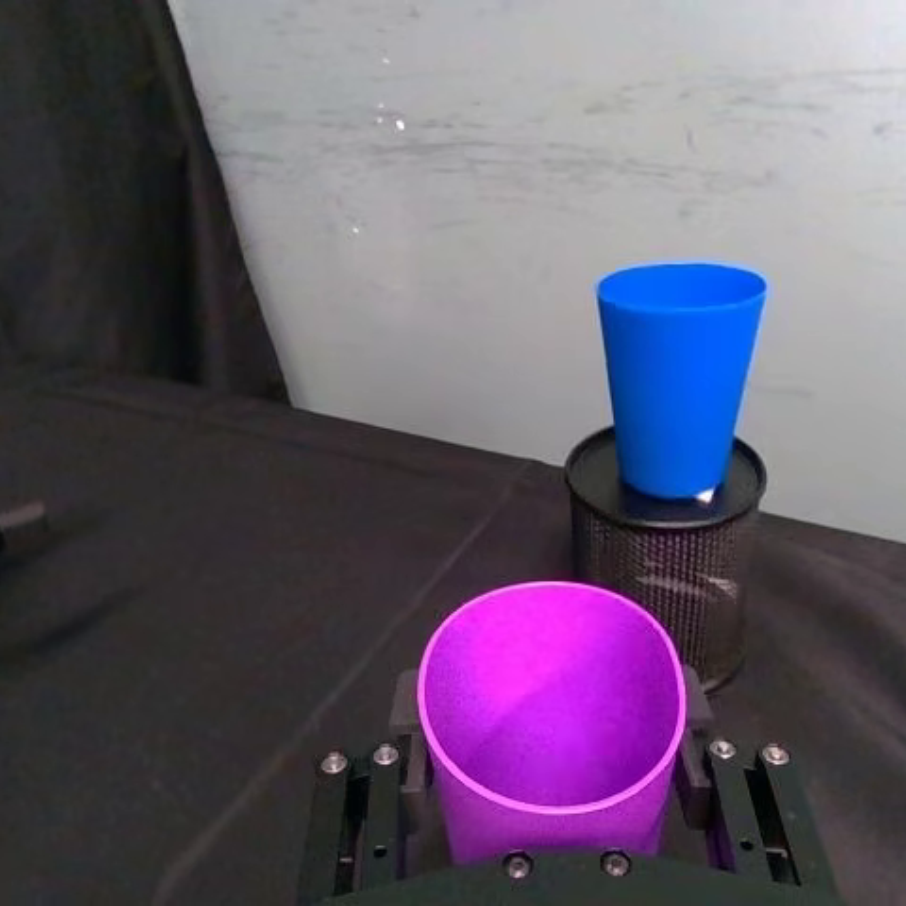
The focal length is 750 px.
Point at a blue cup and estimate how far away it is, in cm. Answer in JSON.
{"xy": [680, 321], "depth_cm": 25.9}
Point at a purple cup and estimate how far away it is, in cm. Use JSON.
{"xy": [552, 680], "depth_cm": 16.7}
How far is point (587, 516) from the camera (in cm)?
30.9
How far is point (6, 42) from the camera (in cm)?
71.4
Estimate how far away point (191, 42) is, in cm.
86.7
